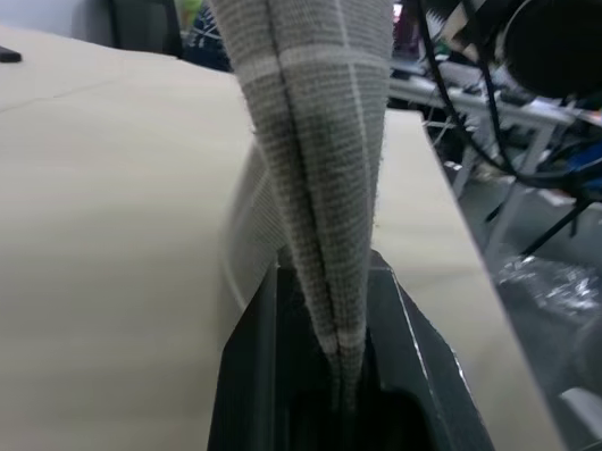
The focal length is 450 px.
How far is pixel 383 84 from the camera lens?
0.211ft

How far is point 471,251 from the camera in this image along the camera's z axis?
0.310m

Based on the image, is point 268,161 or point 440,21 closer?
point 268,161

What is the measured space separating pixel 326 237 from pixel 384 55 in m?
0.029

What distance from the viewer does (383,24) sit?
6.4 centimetres

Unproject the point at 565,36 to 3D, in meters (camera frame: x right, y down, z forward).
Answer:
(0.141, -0.101, 0.240)

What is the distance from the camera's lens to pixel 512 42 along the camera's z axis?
250 millimetres

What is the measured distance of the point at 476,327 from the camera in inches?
9.22

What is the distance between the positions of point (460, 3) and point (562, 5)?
0.170 feet

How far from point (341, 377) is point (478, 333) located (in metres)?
0.194

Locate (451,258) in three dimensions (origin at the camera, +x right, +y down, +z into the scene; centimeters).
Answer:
(9.9, 2.2, 29.6)

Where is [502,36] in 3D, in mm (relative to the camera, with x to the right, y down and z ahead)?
(116, -109, 258)

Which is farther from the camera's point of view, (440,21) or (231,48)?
(440,21)

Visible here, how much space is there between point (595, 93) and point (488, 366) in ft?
0.530

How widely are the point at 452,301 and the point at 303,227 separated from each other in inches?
8.53

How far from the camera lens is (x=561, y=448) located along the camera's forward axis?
0.174 metres

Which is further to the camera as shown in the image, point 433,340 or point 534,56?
point 534,56

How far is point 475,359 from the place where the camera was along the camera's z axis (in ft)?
0.693

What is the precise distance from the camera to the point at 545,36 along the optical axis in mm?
243

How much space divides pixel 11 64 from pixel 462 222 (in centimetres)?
50.5

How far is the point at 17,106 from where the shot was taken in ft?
1.215
